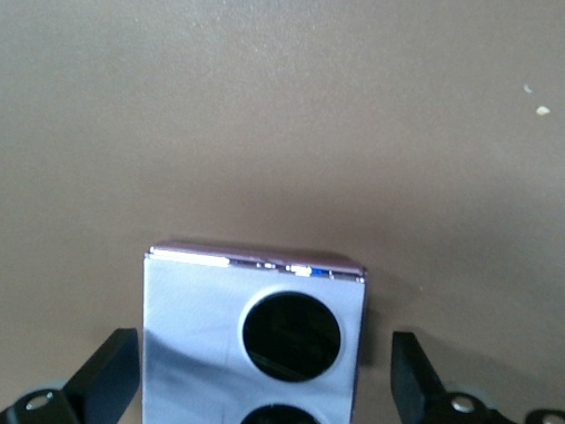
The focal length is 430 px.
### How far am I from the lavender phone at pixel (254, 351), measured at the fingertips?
2.3 centimetres

